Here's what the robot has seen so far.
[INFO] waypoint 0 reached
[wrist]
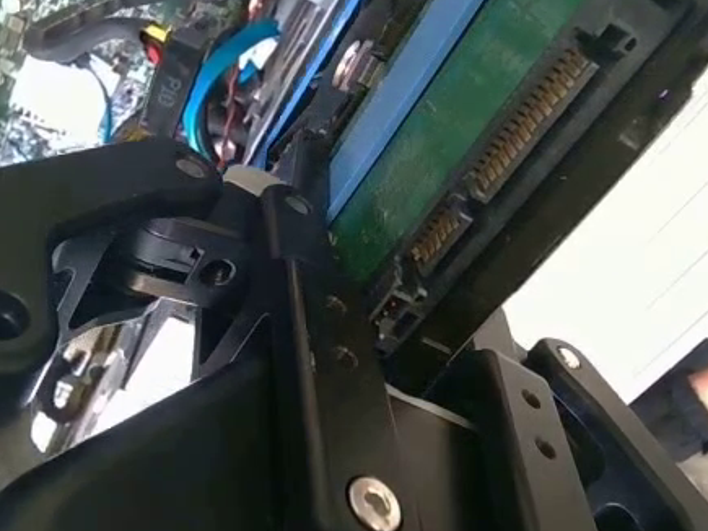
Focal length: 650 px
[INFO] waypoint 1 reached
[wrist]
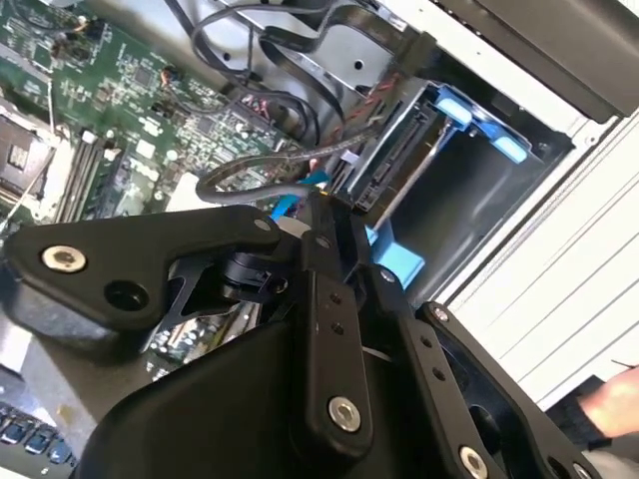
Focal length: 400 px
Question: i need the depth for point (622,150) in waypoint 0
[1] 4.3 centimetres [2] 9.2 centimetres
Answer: 2

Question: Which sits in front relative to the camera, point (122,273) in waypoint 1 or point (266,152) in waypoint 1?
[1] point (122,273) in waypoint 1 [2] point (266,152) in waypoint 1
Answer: 1

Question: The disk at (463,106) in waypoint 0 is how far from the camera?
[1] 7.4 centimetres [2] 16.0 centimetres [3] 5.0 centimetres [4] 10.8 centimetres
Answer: 4

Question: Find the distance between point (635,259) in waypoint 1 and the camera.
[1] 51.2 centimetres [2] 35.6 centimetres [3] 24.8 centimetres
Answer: 2

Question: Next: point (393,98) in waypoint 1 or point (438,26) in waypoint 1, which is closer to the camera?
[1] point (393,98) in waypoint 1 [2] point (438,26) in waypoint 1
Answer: 2

